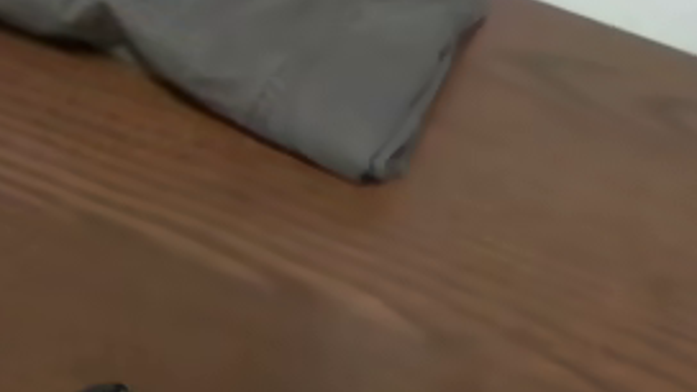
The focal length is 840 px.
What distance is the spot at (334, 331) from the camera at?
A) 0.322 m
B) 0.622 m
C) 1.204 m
A
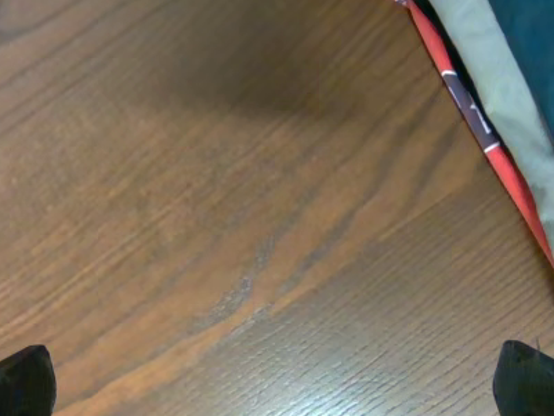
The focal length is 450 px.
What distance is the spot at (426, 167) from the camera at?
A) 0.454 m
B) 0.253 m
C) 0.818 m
B
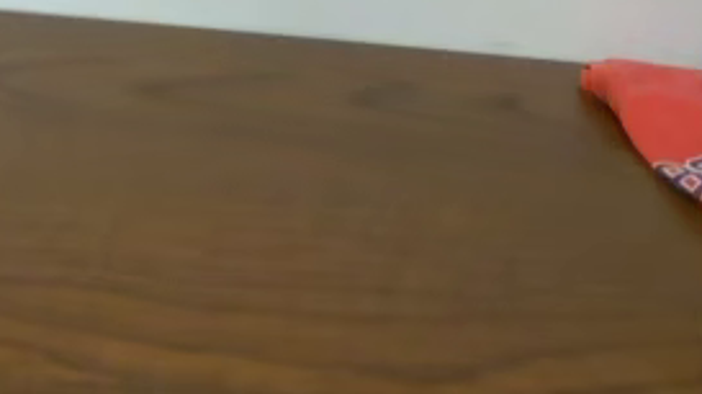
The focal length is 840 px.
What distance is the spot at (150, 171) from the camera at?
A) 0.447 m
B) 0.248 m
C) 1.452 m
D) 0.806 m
A
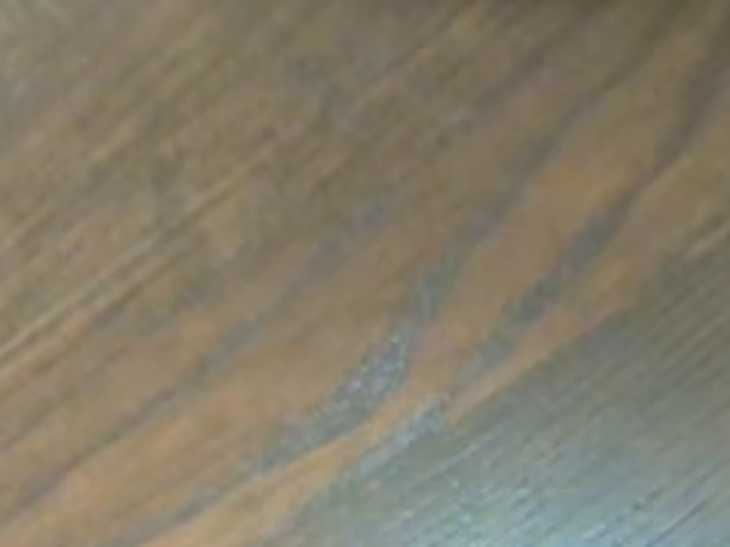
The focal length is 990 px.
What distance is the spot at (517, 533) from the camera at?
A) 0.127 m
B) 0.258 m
B
